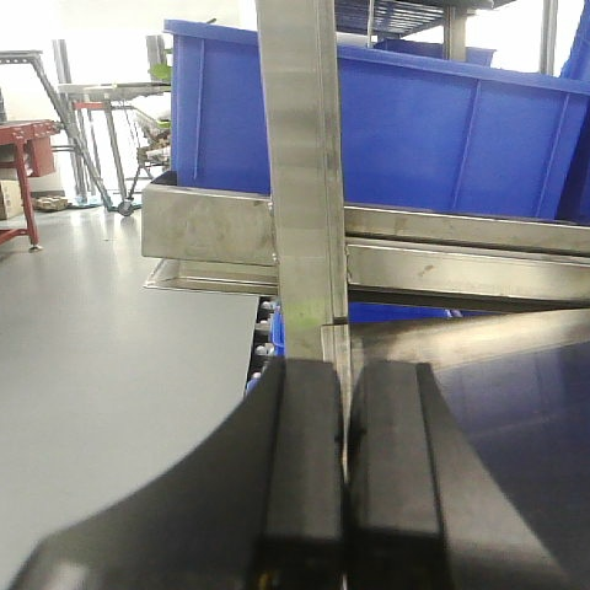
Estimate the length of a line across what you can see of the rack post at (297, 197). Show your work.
Physical span ≈ 6.0 cm
Edge pixels: (271, 199), (341, 194)
Span in pixels = √((341 - 271)² + (199 - 194)²) = 70 px
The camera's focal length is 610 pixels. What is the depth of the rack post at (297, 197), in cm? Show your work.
Depth = focal length × physical span / span in pixels = 610 × 6.0 / 70 = 52.3 cm
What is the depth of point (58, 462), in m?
1.411
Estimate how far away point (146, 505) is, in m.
0.071
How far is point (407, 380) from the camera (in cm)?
10.4
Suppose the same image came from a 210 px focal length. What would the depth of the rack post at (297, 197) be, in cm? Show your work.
Depth = focal length × physical span / span in pixels = 210 × 6.0 / 70 = 18.0 cm
